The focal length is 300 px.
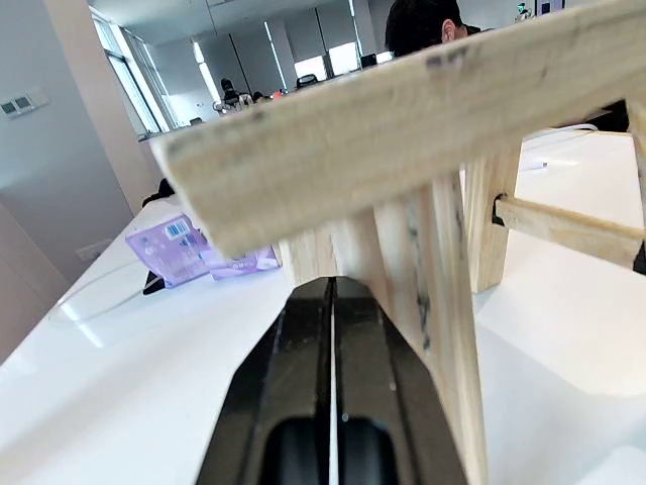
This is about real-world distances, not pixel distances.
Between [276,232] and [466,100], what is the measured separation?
0.057 metres

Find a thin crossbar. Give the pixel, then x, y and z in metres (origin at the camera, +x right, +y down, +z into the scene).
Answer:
(566, 226), at (0.142, -0.023, 0.183)

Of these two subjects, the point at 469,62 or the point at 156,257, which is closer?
the point at 469,62

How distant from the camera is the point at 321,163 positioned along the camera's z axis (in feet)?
0.229

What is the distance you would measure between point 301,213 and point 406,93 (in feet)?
0.120

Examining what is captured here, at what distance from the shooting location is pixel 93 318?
0.519 m

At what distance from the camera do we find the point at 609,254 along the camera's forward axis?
0.163 meters

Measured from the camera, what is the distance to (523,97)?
0.080 meters

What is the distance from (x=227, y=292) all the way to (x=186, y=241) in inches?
4.78

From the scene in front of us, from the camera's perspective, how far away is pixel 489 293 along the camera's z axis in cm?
31.6

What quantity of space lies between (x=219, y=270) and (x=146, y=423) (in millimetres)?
252

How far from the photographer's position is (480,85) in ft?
0.245

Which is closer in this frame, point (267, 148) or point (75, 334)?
point (267, 148)

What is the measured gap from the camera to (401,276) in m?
0.099

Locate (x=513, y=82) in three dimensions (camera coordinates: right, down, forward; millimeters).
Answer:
(46, -46, 77)

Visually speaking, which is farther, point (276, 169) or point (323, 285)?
point (323, 285)

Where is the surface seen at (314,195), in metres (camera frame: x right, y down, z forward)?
(-0.004, -0.016, 0.072)

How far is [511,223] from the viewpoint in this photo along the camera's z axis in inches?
8.99
